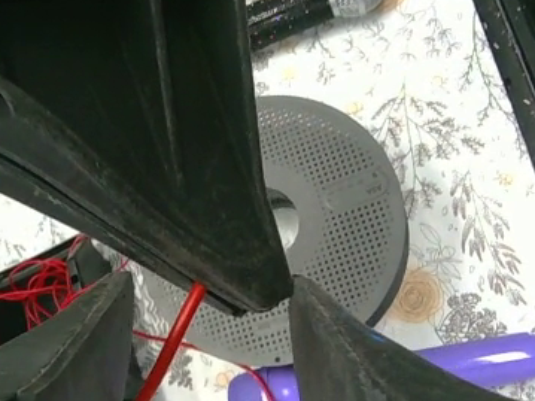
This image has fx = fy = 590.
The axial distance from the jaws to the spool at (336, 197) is 19 cm.
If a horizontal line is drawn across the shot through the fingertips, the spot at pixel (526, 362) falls below it.
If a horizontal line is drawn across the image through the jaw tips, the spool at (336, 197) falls above it.
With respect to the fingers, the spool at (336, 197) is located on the right.
